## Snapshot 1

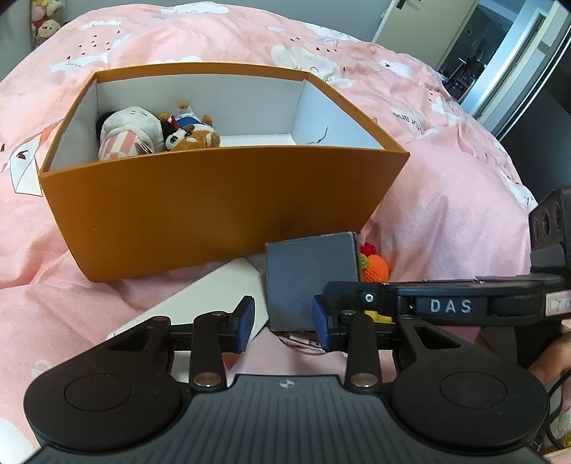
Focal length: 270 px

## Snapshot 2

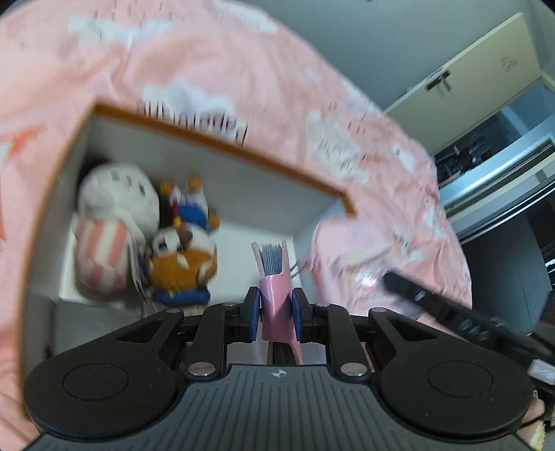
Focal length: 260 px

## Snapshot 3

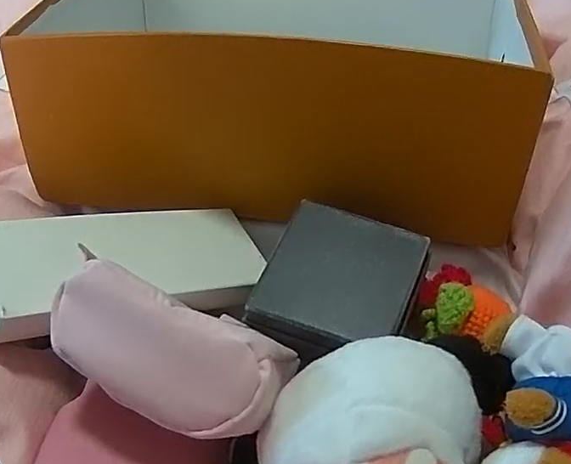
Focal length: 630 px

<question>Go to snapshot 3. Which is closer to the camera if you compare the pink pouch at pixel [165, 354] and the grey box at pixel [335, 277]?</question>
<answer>pink pouch</answer>
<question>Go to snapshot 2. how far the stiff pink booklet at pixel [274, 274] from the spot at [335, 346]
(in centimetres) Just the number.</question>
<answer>7</answer>
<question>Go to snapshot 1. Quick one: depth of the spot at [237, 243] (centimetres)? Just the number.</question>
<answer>23</answer>
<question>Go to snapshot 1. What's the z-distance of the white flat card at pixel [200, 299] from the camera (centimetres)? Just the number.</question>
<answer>19</answer>
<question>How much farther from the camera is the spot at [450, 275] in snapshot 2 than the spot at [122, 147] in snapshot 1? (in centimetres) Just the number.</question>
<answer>39</answer>
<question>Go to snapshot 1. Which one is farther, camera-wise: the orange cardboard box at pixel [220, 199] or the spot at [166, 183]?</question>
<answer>orange cardboard box at pixel [220, 199]</answer>
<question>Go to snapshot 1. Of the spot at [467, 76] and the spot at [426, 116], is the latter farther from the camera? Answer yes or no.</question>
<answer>no</answer>
